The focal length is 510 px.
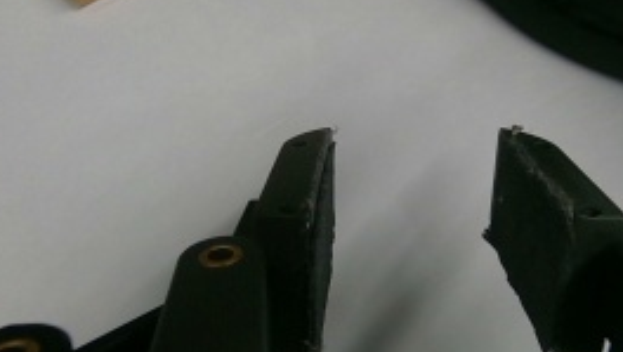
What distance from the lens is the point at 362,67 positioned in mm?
177

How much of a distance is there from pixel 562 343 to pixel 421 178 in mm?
87

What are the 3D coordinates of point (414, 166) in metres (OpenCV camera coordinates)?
(0.033, -0.003, 0.161)

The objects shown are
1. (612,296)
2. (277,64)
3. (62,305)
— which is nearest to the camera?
(612,296)

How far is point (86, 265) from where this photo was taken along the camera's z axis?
151 mm

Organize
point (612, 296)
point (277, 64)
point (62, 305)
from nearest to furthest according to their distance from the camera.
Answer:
point (612, 296) → point (62, 305) → point (277, 64)

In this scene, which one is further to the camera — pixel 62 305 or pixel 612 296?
pixel 62 305

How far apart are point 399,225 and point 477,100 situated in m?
0.054

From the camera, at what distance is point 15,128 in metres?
0.169

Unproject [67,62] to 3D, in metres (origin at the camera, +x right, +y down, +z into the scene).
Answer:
(-0.081, -0.038, 0.179)

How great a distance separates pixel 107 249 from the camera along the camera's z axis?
0.153m

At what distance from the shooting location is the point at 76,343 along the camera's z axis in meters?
0.142

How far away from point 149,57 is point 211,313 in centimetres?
13.7

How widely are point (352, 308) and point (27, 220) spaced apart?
96mm

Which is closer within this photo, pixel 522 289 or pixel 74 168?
pixel 522 289

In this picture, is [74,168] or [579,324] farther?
[74,168]

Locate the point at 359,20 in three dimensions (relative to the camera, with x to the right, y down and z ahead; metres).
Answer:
(0.018, -0.058, 0.186)

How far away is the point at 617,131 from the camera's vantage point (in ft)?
0.542

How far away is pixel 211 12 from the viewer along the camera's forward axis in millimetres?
187

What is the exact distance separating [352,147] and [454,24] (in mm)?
65

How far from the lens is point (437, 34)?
183 mm

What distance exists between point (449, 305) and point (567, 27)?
11.2 centimetres

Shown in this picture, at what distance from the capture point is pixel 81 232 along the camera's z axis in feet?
0.508
